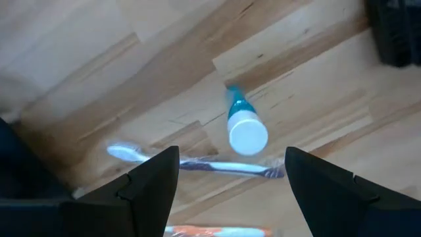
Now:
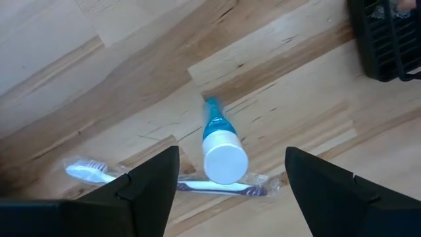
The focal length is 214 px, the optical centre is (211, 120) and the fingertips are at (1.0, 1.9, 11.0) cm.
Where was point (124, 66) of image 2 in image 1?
[156, 58]
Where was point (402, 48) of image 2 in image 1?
[417, 36]
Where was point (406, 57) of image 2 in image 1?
out of view
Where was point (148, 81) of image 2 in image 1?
[177, 72]
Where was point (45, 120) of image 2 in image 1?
[90, 106]
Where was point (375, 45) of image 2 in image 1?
[391, 33]
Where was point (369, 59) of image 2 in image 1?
[385, 47]
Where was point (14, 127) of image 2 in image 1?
[64, 113]
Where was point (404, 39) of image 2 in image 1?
[418, 27]
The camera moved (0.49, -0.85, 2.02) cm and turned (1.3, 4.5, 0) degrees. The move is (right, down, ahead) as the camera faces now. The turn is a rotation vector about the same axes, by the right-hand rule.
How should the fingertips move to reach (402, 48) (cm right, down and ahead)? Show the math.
Same point in image 1: (417, 36)
Lens distortion: small, but there's too little parallax to triangulate reliably
Estimated depth ≈ 16.6 cm
Right of the camera ≈ 15.0 cm
Down from the camera ≈ -5.7 cm
Offset = (right, down, depth) − fingertips = (15.0, -5.7, 16.6) − (1.0, 1.9, 11.0) = (14.0, -7.6, 5.6) cm
Would the fingertips close on that exact spot? no
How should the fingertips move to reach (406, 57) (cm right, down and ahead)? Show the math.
Same point in image 1: out of view, so can't triangulate
Estimated depth ≈ 16.9 cm
Right of the camera ≈ 15.6 cm
Down from the camera ≈ -5.0 cm
Offset = (right, down, depth) − fingertips = (15.6, -5.0, 16.9) − (1.0, 1.9, 11.0) = (14.6, -6.9, 5.9) cm
Would the fingertips close on that exact spot? no
